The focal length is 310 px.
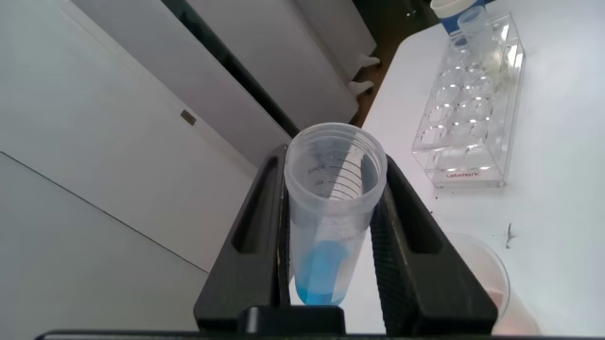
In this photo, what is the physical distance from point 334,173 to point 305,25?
1.75 meters

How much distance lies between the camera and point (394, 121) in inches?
20.78

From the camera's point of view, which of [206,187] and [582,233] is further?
[206,187]

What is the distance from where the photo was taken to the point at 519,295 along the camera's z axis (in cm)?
26.2

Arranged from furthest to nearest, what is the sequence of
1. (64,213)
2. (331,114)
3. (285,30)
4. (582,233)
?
(331,114) > (285,30) > (64,213) > (582,233)

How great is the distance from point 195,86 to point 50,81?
15.57 inches

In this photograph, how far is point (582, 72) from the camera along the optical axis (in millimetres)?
358

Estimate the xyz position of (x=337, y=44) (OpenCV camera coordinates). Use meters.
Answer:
(0.275, -0.860, 2.110)

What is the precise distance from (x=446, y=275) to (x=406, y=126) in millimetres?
462

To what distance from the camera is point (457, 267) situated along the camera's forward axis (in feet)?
0.24

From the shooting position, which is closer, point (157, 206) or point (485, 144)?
point (485, 144)

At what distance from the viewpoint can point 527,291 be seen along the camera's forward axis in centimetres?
26.1

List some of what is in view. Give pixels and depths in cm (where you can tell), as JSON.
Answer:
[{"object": "white table", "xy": [567, 189], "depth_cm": 29.1}, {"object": "clear rack", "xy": [469, 112]}, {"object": "beaker", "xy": [487, 274]}, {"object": "blue tube", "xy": [329, 217]}, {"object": "white tube", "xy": [484, 47], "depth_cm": 38.4}]

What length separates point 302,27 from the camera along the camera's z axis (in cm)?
161.0

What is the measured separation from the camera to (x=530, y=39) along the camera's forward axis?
1.459ft

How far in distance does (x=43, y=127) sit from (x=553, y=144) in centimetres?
101.5

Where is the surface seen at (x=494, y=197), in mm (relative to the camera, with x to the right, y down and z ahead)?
(214, 31, 329)

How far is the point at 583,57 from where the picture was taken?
1.215 ft
